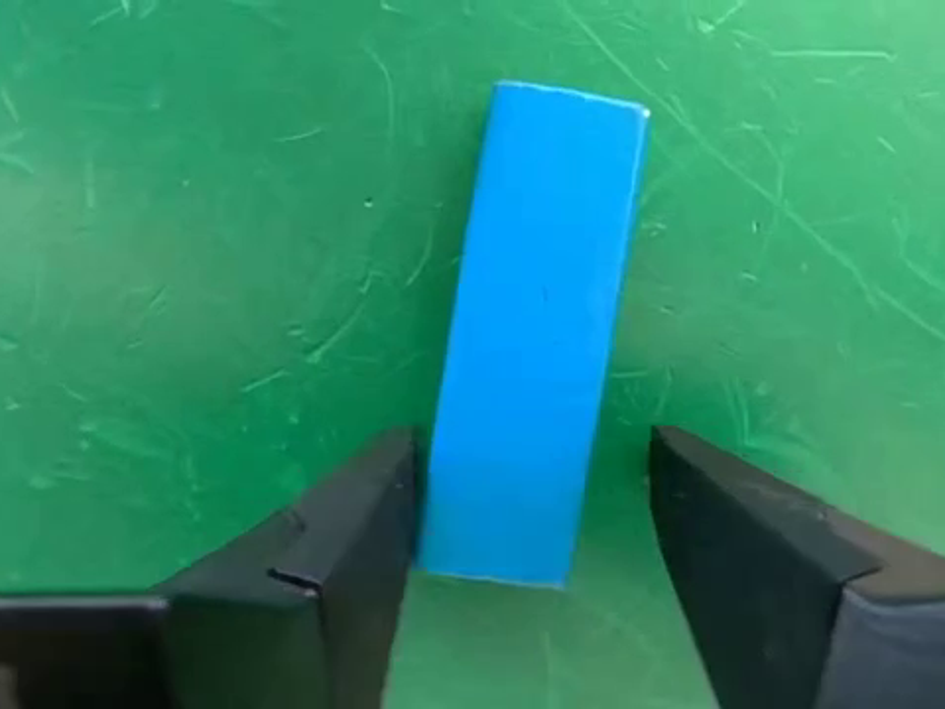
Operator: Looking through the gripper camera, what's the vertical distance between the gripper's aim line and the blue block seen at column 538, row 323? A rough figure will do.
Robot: Move 25 millimetres up.
